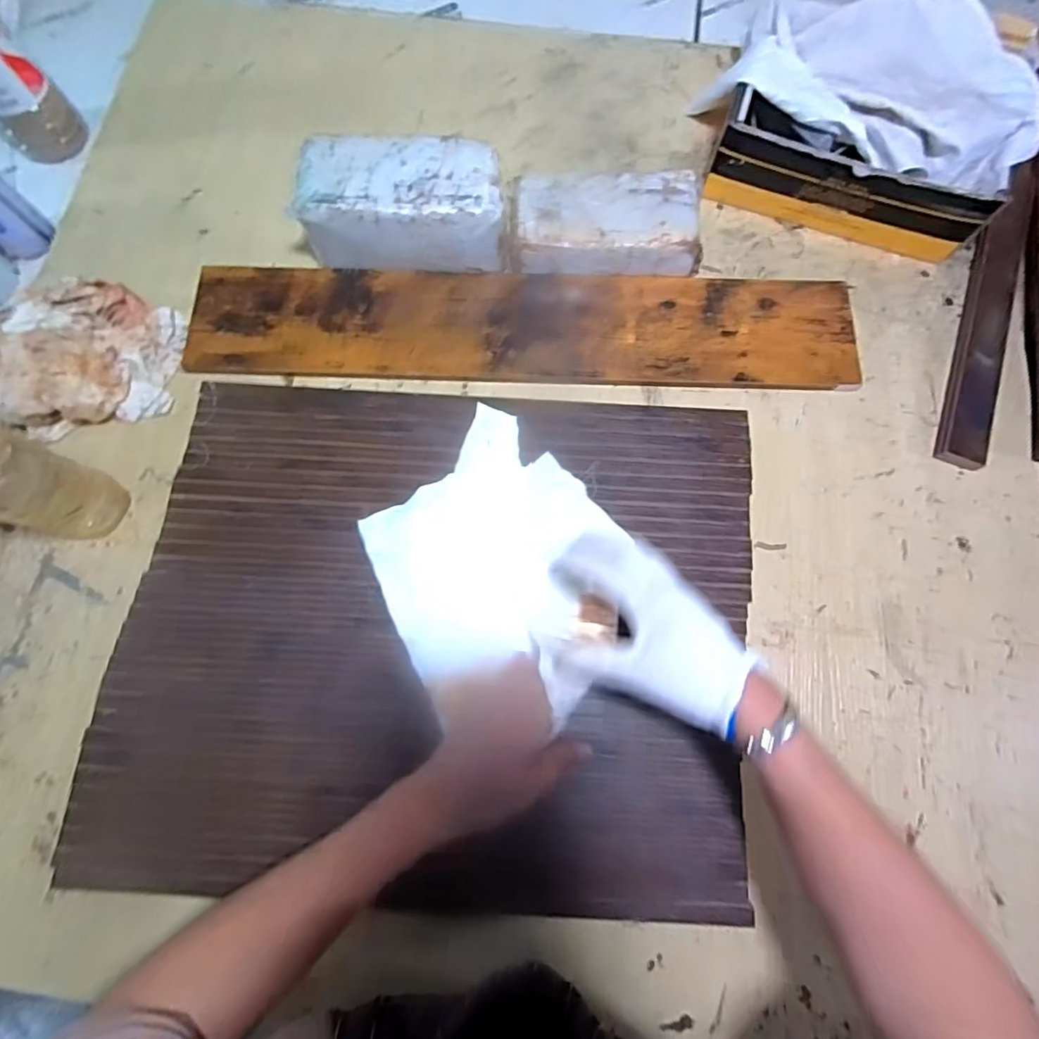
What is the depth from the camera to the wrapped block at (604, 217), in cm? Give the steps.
Edges: (513, 223), (699, 223)
Actual span across the line of sight ≈ 21.4 cm
Span in the image = 699 − 513 = 186 px
Focal length ≈ 520 px
Depth = focal length × actual span ÷ span in the image = 520 × 21.4 ÷ 186 = 59.8 cm
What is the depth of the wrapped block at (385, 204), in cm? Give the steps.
Edges: (292, 204), (504, 204)
Actual span across the line of sight ≈ 23.5 cm
Span in the image = 504 − 292 = 212 px
Depth = focal length × actual span ÷ span in the image = 520 × 23.5 ÷ 212 = 57.6 cm
